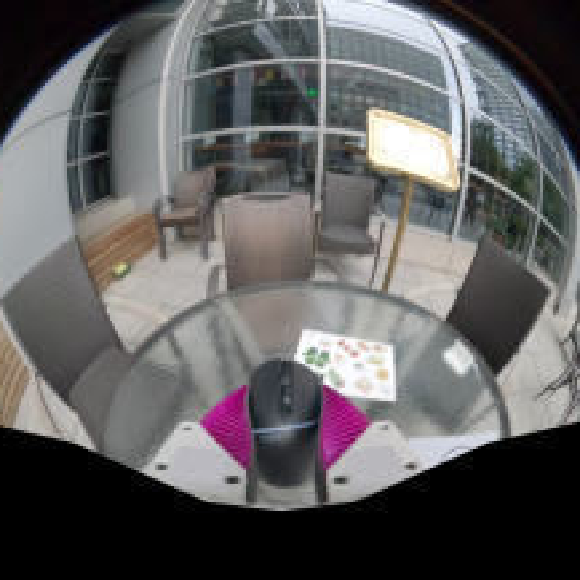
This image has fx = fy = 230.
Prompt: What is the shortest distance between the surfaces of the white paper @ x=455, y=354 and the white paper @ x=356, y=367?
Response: 15.0 cm.

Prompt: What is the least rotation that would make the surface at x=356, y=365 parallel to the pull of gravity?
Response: 90 deg.

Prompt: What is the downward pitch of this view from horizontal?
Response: 35 deg.

